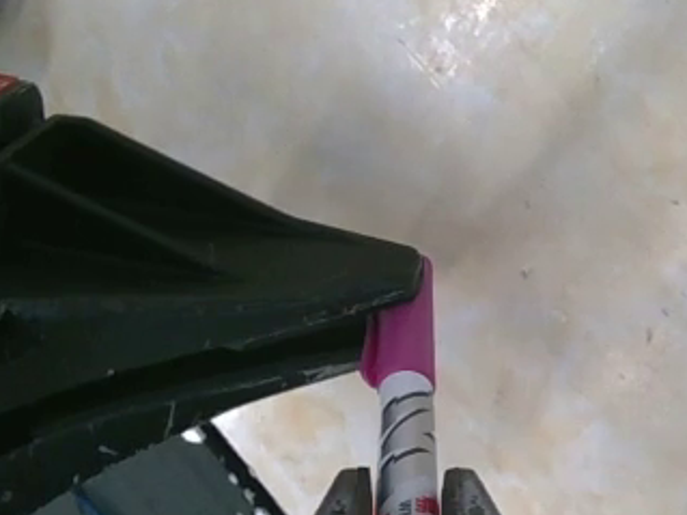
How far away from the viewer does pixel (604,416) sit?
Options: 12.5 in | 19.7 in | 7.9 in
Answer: 7.9 in
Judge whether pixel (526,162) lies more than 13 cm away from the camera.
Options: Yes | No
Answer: Yes
